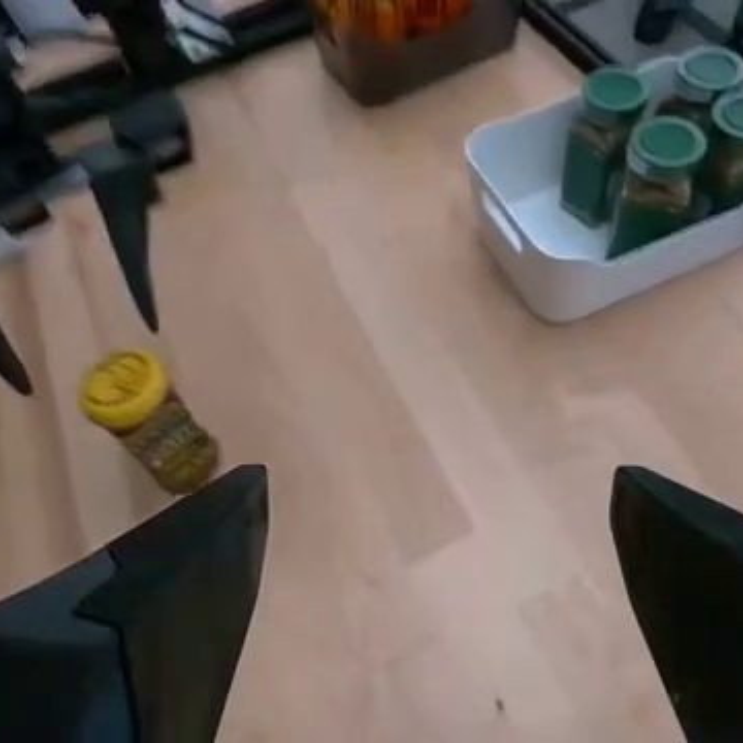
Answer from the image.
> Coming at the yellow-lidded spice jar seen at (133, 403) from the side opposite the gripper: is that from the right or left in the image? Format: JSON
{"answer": "left"}
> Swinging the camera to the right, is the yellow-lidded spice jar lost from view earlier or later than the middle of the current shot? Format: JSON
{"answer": "earlier"}
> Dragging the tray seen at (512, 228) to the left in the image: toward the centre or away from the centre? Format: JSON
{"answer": "toward the centre"}
